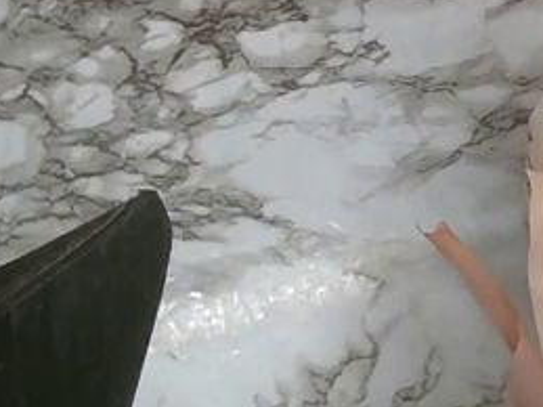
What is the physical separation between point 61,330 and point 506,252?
10.47 inches

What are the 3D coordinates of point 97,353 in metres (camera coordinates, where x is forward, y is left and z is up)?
(0.129, 0.024, -0.021)

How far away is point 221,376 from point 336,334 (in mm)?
51

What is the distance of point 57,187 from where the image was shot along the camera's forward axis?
38.8 cm

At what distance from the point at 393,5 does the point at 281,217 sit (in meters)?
0.111

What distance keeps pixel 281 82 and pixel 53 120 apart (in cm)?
10.4

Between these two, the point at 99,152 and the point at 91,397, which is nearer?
the point at 91,397

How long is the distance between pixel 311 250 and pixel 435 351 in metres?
0.068

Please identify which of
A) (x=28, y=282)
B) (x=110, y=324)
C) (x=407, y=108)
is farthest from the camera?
(x=407, y=108)

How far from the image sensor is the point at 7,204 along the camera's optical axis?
390 millimetres

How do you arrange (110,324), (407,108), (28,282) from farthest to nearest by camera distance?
(407,108), (110,324), (28,282)

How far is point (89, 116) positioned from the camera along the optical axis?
0.391 m

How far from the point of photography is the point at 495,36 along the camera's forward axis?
1.200 feet

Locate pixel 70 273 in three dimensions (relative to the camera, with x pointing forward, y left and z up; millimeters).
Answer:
(119, 26, -9)

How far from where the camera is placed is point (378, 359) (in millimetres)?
353

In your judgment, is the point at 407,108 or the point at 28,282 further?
the point at 407,108

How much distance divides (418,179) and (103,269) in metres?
0.249

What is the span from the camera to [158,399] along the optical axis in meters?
0.365

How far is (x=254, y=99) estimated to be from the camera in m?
0.380

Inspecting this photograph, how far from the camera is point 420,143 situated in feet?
1.194

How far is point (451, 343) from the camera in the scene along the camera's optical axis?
0.348 m

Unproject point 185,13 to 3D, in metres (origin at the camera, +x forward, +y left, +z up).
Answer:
(0.392, 0.039, 0.089)
